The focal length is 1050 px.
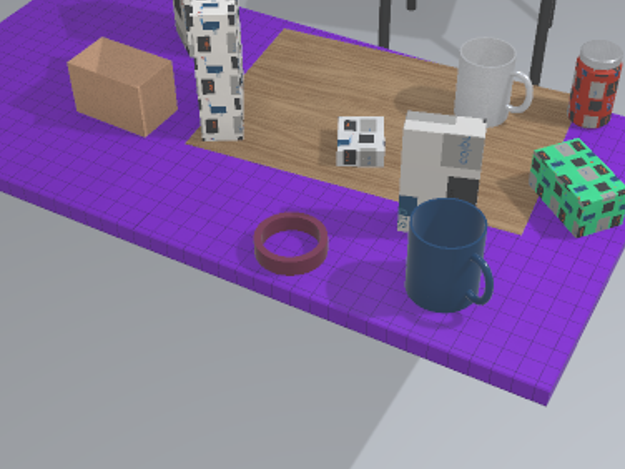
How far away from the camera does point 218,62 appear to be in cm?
144.1

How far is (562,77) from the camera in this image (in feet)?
8.914

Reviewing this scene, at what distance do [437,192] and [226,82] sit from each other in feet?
1.140

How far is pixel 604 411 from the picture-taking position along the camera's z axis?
1.916 meters

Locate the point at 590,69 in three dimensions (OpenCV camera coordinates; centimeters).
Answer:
(39.1, -23.2, 147.7)

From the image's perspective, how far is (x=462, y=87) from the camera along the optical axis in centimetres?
152.3

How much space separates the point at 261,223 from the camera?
1361 millimetres

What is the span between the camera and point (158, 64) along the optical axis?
1.524m

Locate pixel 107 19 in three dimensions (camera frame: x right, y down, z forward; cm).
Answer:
(-34.7, -36.3, 178.6)

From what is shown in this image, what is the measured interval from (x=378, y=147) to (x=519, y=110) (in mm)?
224

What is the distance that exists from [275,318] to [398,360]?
265 millimetres

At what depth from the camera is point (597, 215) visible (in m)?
1.353

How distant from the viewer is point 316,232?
1.363m

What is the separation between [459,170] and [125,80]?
1.665 feet

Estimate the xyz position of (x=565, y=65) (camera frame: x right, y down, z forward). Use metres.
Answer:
(0.664, -0.441, 2.756)

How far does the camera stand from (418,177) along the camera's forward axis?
131.5 cm
